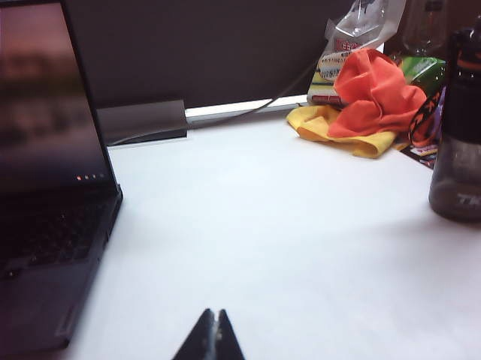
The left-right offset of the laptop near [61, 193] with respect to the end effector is 24.5 centimeters to the left.
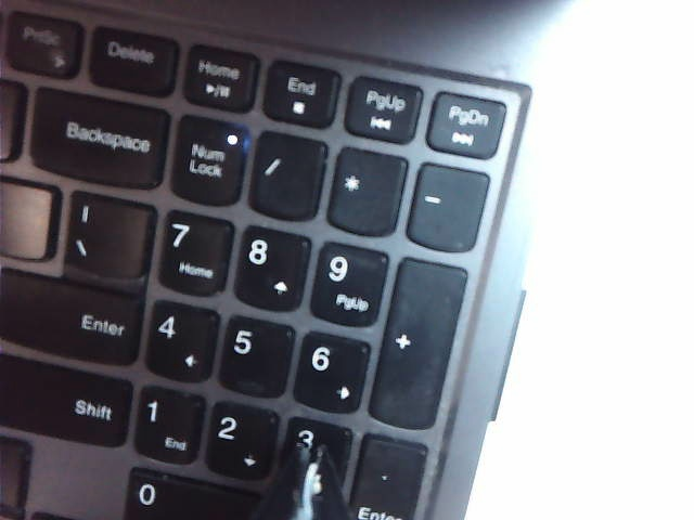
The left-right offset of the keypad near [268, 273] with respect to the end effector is 0.8 centimeters to the left.
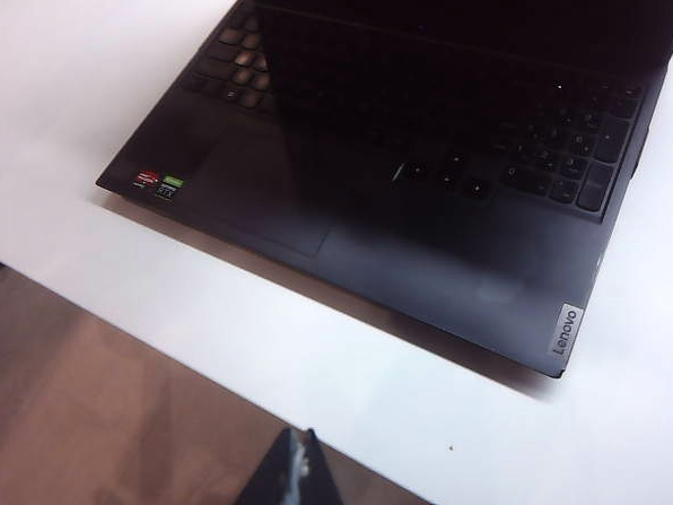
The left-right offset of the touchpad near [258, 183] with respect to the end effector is 5.8 centimeters to the left.
